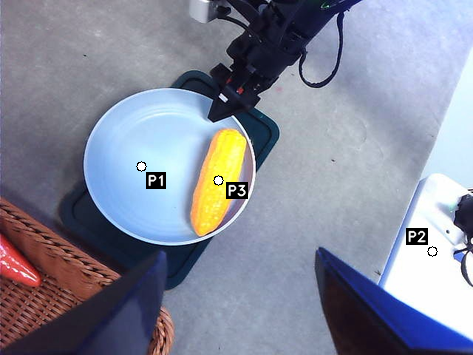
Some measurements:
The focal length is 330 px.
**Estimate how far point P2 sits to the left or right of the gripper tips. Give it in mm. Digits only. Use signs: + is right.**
+265

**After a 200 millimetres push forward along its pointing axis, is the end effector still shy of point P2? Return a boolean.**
True

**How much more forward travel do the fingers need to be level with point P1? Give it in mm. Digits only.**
301

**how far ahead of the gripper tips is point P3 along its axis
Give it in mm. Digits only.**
267

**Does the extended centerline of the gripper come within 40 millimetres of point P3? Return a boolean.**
False

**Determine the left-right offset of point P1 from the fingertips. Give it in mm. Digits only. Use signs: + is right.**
-129

